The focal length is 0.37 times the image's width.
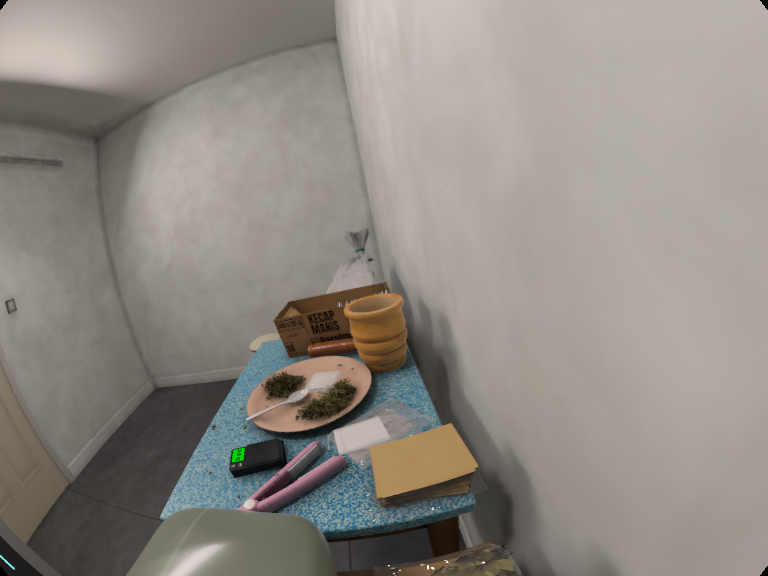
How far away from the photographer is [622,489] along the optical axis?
0.365 feet

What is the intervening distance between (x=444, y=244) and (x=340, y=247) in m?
1.580

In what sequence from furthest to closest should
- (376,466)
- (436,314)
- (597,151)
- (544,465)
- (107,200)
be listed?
(107,200) > (436,314) > (376,466) > (544,465) > (597,151)

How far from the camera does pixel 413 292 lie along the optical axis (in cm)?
88.2

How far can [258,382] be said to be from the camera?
23.20 inches

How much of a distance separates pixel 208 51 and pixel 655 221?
2.386 metres

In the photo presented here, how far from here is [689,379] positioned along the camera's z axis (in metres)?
0.075

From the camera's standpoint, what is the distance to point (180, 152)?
164.1cm

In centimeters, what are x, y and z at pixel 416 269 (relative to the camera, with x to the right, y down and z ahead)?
(8.6, -4.9, 75.0)

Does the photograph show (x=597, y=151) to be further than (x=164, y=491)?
No

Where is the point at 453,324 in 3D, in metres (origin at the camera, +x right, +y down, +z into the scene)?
(0.125, 0.066, 0.502)

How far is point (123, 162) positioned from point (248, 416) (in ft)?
8.627

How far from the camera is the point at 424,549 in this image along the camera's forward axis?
0.663 meters

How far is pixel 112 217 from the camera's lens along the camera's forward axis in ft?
5.422

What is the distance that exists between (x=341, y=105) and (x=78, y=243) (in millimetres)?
2401

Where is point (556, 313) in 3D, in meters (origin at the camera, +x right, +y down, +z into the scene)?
(0.134, 0.020, 0.194)

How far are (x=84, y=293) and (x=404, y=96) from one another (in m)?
2.636

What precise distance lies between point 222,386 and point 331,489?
2.190m

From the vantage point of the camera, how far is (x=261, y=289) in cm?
197.4

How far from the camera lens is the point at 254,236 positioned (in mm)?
1879

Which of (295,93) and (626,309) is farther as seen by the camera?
(295,93)

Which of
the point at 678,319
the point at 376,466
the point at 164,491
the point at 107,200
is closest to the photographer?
the point at 678,319

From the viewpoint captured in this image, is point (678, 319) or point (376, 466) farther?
point (376, 466)
